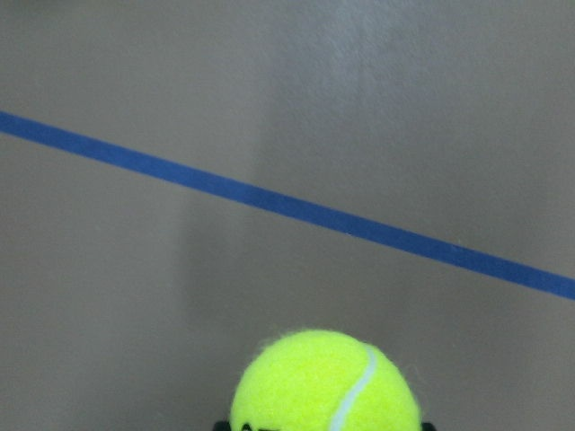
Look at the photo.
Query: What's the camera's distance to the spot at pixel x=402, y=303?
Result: ~21.3 cm
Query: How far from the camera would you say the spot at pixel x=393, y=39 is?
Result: ~21.5 cm
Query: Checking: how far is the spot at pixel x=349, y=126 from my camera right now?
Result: ~21.5 cm
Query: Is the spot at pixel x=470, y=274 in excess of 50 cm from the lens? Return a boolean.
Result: False
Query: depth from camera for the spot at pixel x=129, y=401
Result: ~21.1 cm
